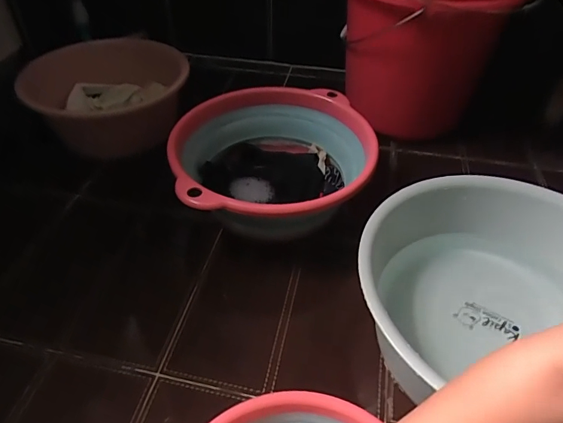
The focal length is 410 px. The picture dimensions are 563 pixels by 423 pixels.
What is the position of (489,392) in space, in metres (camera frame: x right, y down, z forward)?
(0.163, 0.141, 0.324)

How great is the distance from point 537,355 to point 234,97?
26.49 inches

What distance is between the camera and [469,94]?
1000 millimetres

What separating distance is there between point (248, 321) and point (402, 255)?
12.24 inches

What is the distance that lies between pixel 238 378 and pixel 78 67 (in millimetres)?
784

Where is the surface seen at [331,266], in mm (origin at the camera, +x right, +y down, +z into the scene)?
(89, 99, 741)

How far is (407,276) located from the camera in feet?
2.082

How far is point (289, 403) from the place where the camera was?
0.437 metres

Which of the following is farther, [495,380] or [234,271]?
[234,271]

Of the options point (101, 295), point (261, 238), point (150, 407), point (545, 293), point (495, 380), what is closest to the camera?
point (495, 380)

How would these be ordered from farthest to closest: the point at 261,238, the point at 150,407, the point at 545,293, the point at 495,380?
1. the point at 261,238
2. the point at 545,293
3. the point at 150,407
4. the point at 495,380

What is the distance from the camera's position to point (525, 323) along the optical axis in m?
0.591

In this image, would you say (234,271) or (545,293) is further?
(234,271)

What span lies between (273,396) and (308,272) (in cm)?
31.6

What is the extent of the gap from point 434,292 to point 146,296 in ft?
2.128

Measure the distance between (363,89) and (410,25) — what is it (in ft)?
0.812

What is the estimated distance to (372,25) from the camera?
2.545ft

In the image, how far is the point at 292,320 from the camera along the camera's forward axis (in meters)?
0.736

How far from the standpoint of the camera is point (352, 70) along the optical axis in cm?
94.8

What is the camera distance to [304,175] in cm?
79.1

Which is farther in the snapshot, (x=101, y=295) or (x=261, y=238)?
(x=101, y=295)

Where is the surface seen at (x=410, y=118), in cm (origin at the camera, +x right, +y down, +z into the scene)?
(33.7, -24.2, 108.7)

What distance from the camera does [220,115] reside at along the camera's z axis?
801 mm
